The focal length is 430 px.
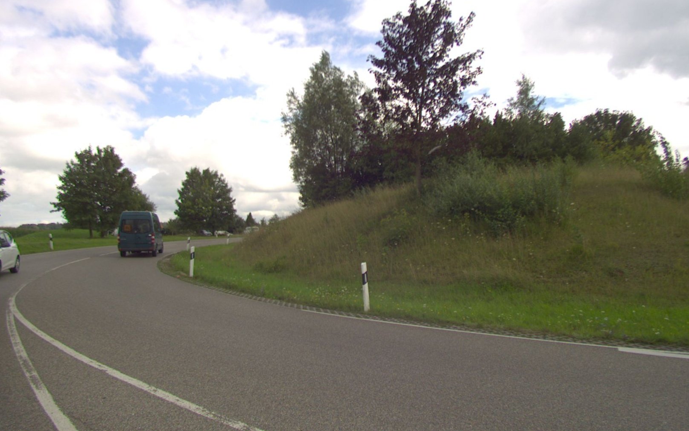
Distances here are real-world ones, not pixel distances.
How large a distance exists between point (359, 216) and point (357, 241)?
218 cm

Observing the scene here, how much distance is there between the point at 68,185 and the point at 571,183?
49816mm

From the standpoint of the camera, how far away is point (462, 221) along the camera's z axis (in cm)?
1479

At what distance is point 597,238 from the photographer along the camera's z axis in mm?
12708

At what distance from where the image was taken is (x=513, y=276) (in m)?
11.5

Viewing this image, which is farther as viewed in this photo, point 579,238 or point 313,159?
point 313,159

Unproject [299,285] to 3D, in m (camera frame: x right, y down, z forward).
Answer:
(-1.53, 2.29, 14.21)

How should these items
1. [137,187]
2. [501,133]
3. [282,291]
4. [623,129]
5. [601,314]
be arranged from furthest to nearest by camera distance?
[137,187] > [623,129] > [501,133] > [282,291] > [601,314]

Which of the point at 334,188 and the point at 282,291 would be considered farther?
the point at 334,188

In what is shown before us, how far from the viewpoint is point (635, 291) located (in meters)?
10.4

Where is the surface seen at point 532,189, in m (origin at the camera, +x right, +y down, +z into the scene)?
(6.04, -0.80, 14.13)

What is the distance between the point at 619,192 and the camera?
15423 millimetres

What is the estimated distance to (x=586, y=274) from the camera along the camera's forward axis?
11.4 metres

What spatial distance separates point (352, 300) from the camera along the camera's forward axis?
439 inches

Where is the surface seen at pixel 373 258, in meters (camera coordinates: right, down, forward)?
(0.99, 1.43, 14.54)

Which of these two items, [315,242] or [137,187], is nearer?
[315,242]

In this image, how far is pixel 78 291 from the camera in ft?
35.1

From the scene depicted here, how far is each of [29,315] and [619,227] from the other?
15.2m

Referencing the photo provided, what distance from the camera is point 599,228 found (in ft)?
43.5

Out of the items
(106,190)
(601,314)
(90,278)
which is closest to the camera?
(601,314)

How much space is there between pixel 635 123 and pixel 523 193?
34936 mm

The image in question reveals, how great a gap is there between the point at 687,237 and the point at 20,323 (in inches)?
628

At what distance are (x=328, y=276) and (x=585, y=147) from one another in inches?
732
